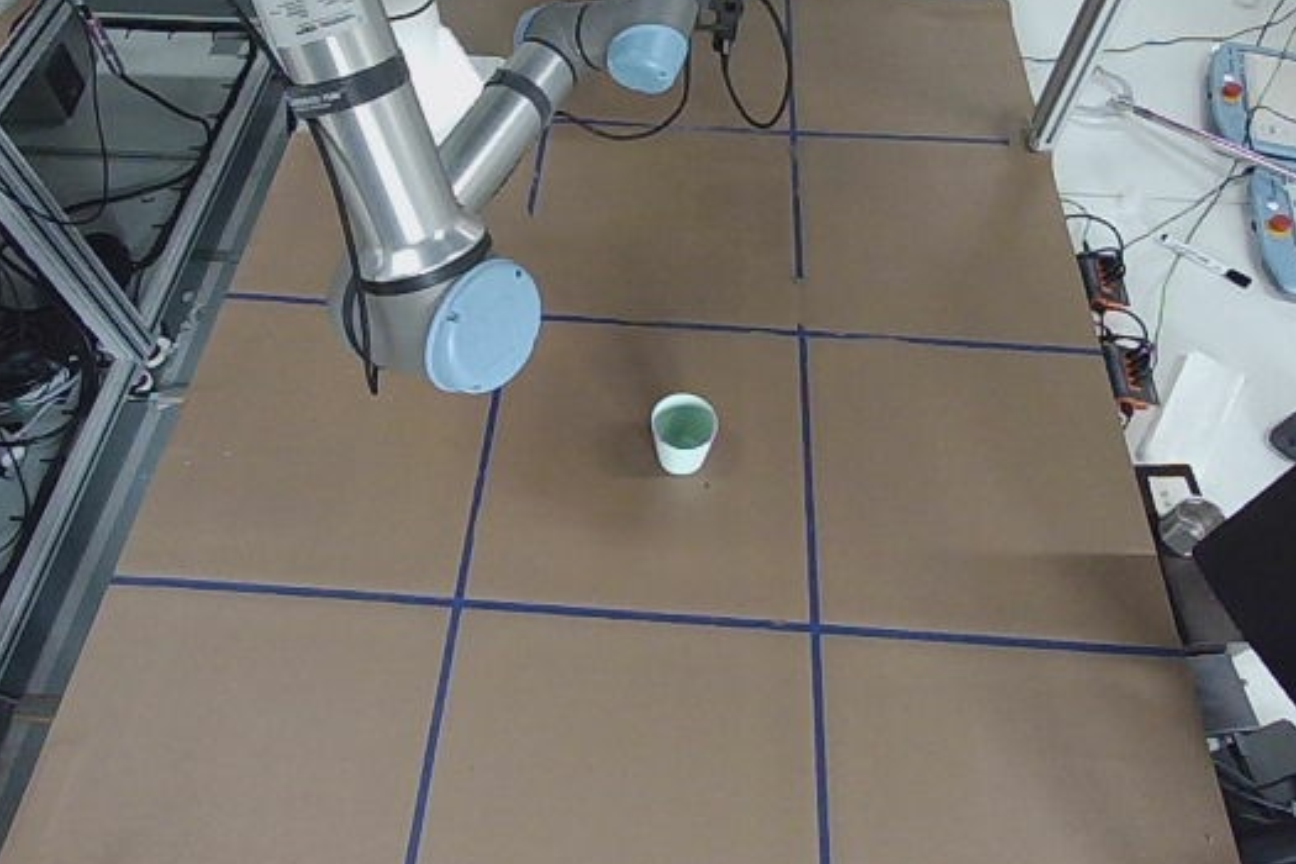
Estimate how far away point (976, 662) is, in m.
0.985
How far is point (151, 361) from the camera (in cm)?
216.8
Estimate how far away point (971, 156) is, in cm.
144.3
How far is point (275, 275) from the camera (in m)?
1.291
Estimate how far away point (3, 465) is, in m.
1.895
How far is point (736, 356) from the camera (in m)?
1.217
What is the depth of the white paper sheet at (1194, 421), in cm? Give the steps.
Edges: (1165, 407), (1223, 435)
True size ≈ 8.4 cm
Size in the image = sqrt((1223 - 1165)^2 + (435 - 407)^2) = 64 px
Focal length ≈ 910 px
Depth = focal length * true size / size in the image = 910 * 8.4 / 64 = 119.4 cm
